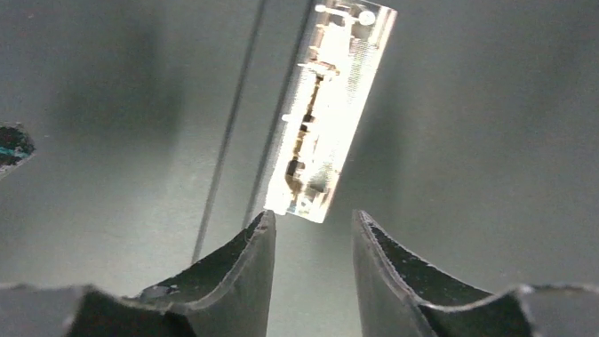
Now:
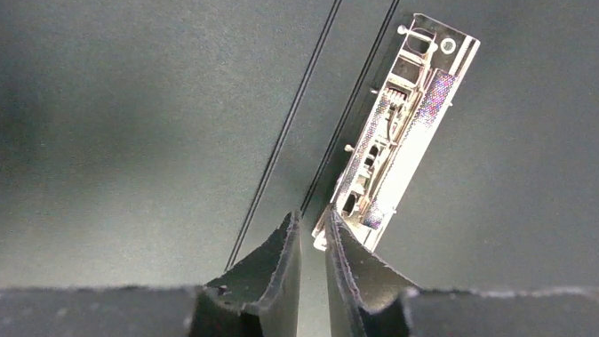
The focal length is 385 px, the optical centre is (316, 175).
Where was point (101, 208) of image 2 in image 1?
[95, 187]
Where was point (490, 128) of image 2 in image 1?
[418, 90]
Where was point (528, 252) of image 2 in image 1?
[477, 210]
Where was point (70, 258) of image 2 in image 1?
[75, 232]
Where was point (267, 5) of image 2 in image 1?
[206, 3]
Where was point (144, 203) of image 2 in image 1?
[127, 181]
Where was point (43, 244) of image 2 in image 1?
[54, 220]
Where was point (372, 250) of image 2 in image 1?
[324, 214]
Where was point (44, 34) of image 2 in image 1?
[43, 47]
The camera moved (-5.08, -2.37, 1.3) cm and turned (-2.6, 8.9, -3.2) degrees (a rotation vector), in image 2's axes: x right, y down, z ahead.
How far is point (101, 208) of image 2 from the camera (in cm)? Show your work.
In image 1: (95, 187)
Lens distortion: small
Corrected for the turn = (95, 187) rotated by (2.6, -8.9, 3.2) degrees = (7, 154)
Disparity in x = 7 − 101 = -94 px
Pixels from centre = 7 − 316 = -309 px
Depth = (focal length × move right − pixels from centre × move ahead) / disparity = (385 × (-5.08) − (-309) × 1.3) / (-94) = (-1955.8 − (-401.7)) / (-94) = -1554.1 / (-94) = 16.5 cm
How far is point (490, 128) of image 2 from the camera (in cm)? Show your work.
In image 1: (418, 90)
Lens distortion: small
Corrected for the turn = (418, 90) rotated by (2.6, -8.9, 3.2) degrees = (362, 78)
Disparity in x = 362 − 490 = -128 px
Pixels from centre = 362 − 316 = 46 px
Depth = (focal length × move right − pixels from centre × move ahead) / disparity = (385 × (-5.08) − 46 × 1.3) / (-128) = (-1955.8 − 59.8) / (-128) = -2015.6 / (-128) = 15.7 cm
